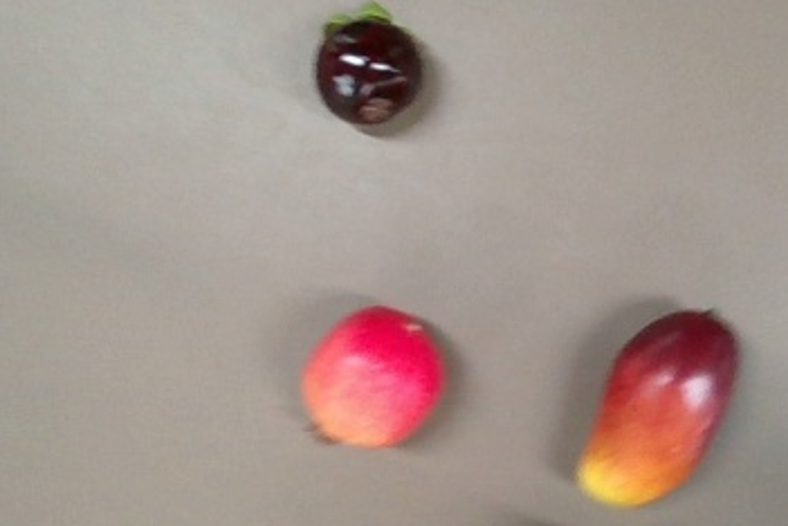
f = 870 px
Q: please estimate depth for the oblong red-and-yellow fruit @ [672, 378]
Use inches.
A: 18.4 inches
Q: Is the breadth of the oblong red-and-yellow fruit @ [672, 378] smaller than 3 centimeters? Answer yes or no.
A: No
